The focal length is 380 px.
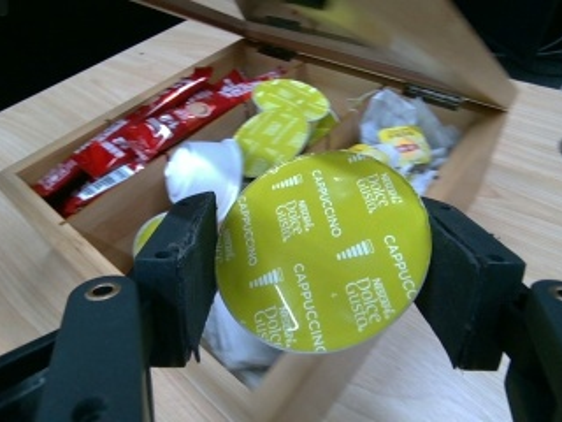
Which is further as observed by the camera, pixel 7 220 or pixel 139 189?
pixel 7 220

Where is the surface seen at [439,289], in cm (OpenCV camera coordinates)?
(3.3, 1.6, 7.8)

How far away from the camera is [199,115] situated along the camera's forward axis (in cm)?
25.1

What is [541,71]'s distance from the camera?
1581mm

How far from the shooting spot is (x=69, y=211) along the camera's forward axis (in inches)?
8.18

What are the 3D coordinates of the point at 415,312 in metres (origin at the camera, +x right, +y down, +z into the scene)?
(0.080, 0.060, 0.227)

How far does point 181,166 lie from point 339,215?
15.5 centimetres

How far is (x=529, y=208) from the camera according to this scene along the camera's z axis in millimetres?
272

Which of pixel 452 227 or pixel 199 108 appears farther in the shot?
pixel 199 108

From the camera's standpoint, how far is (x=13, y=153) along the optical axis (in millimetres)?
384

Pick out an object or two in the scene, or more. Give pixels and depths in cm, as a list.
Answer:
- capsule (322, 252): 7.8 cm

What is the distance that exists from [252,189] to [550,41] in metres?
1.876

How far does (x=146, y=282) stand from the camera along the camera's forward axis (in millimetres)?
64

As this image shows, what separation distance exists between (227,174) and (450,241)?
0.158 meters

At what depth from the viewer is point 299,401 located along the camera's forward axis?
142mm

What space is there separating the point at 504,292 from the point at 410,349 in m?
0.162

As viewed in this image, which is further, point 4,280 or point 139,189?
point 4,280

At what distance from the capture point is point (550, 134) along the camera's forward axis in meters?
0.323
